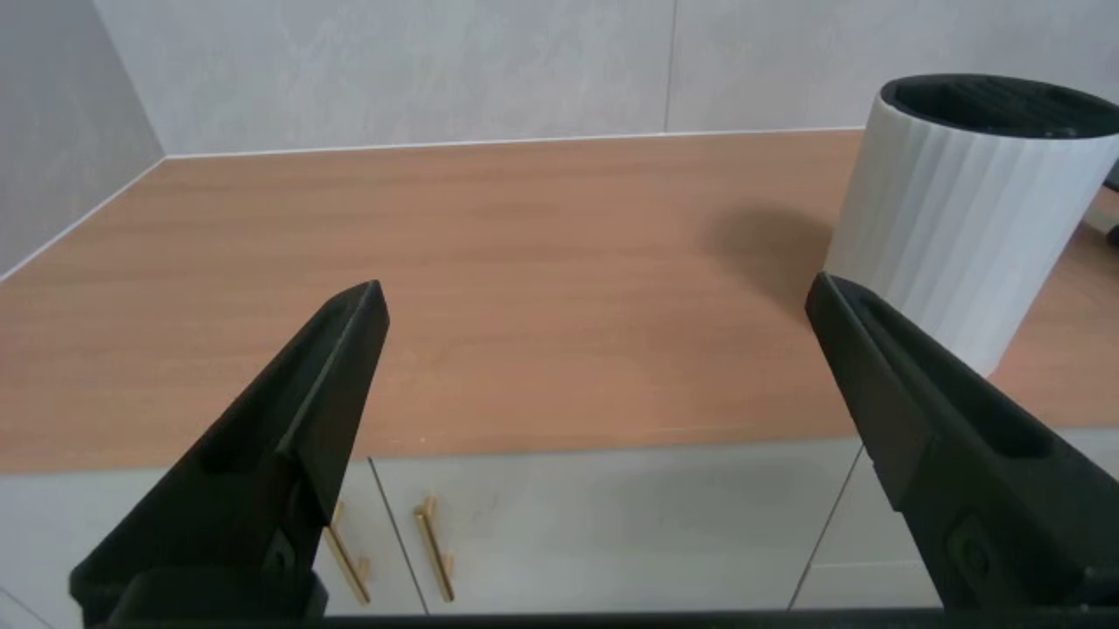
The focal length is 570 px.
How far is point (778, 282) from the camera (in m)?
0.577
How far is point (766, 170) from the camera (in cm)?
79.7
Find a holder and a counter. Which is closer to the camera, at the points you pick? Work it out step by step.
Holder: pixel (971, 210), depth ≈ 37.1 cm
Counter: pixel (525, 262), depth ≈ 61.4 cm
Comparison: 37.1 < 61.4
Closer: holder
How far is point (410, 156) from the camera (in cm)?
86.3
